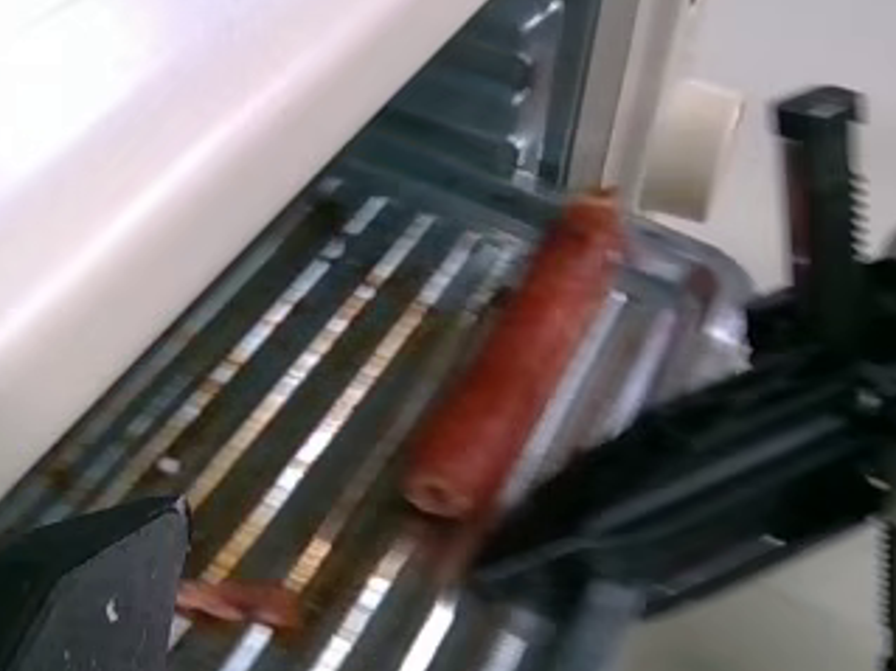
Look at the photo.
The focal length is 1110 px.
Find the true width of the sausage at (470, 442). Measure in mm. No need to be exact. Digits only.
Answer:
16
